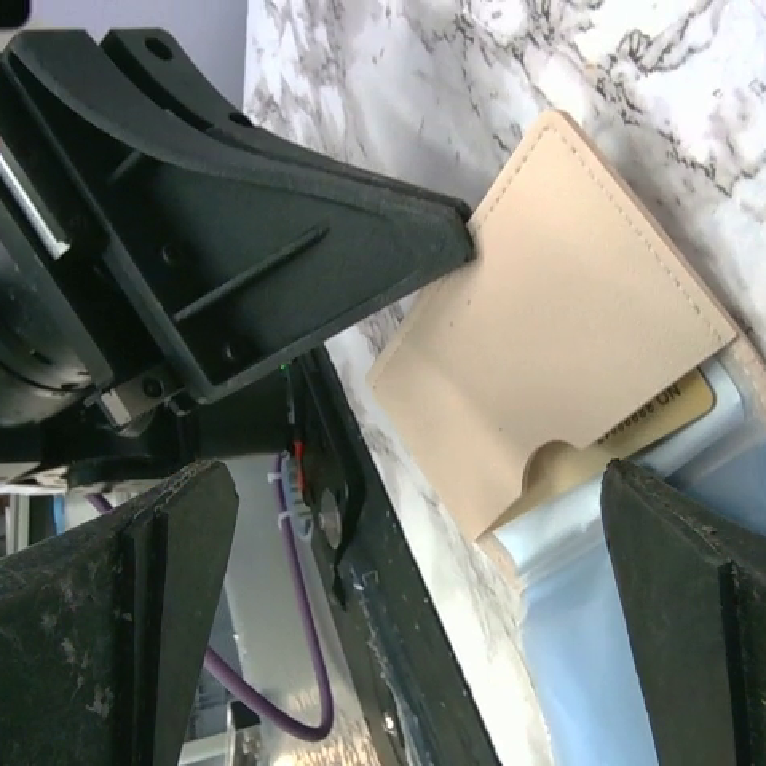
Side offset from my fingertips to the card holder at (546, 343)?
Right: 2.8 centimetres
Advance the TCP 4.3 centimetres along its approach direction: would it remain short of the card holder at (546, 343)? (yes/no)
No
